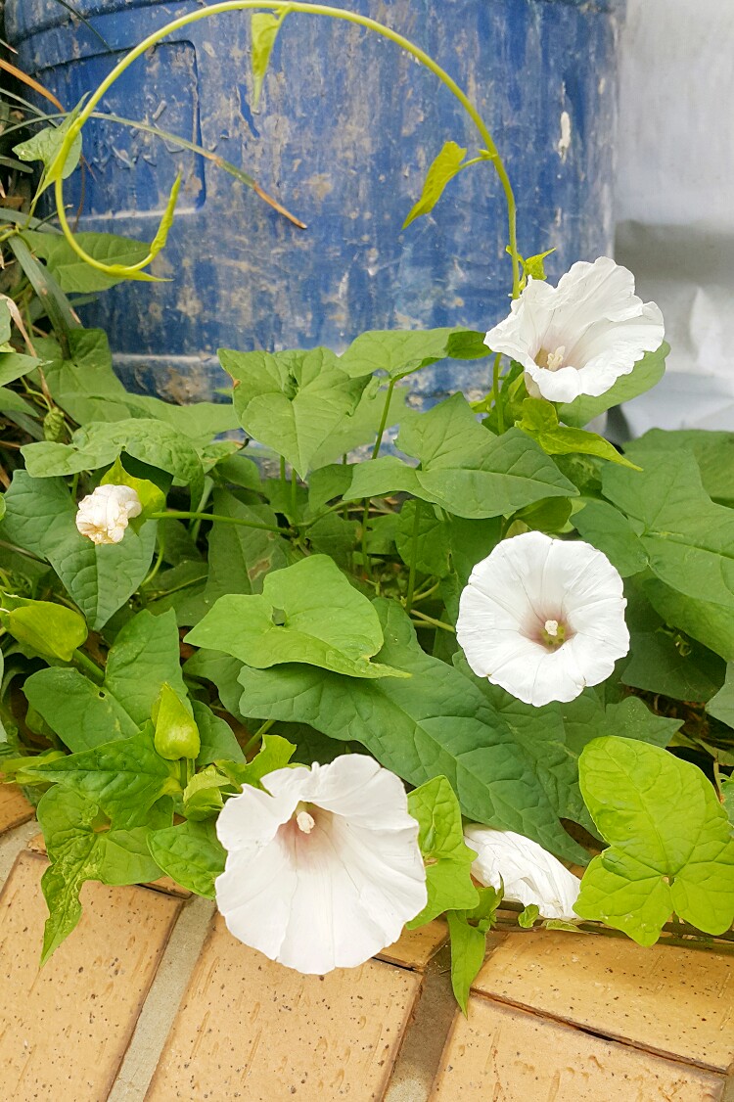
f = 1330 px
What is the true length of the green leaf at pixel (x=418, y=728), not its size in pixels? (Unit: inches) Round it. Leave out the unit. 5
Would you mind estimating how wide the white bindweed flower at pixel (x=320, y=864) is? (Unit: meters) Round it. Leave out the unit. 0.06
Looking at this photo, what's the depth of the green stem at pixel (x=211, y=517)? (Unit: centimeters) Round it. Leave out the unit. 50
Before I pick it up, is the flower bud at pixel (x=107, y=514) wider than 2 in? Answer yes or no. no
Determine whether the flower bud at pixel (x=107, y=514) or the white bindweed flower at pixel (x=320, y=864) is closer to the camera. white bindweed flower
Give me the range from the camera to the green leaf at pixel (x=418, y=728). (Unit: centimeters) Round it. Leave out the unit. 44
